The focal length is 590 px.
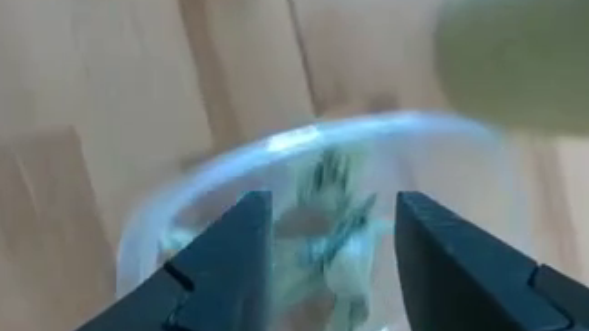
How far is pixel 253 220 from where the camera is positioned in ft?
0.302

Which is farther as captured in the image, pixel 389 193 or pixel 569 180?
pixel 569 180

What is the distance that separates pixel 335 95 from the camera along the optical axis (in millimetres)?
232

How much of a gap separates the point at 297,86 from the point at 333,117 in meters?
0.020

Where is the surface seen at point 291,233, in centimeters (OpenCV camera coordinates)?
(-0.1, 2.4, 21.5)

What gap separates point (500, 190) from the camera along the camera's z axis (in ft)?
0.937

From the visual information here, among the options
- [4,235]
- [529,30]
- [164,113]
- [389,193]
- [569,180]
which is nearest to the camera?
[4,235]

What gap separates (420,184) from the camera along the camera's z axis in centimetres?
25.7

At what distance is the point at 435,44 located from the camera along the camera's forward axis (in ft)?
0.857

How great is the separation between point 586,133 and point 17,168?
0.661ft

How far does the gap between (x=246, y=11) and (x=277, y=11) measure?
0.013 m

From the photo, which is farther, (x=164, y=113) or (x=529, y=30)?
(x=529, y=30)

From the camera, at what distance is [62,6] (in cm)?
17.7

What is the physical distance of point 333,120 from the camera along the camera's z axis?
0.232 metres

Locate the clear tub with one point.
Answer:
[313, 191]

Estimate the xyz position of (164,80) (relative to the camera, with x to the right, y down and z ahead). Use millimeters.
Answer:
(-43, -28, 194)

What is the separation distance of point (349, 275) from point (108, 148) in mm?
94

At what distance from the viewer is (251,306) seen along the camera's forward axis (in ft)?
0.256
